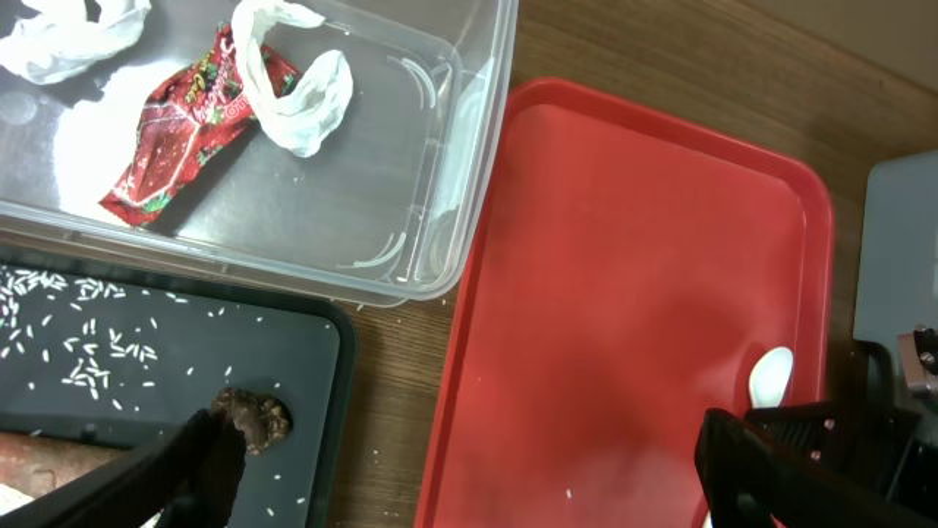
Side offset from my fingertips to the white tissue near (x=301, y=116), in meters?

left 0.099m

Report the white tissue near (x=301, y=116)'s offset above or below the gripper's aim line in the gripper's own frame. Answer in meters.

up 0.028m

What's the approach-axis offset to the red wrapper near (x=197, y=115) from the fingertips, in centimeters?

approx. 21.1cm

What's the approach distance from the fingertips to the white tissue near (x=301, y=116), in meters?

approx. 0.218m

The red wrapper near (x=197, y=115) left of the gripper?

yes

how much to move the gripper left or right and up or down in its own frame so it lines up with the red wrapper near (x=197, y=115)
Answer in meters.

left 0.157m, up 0.030m

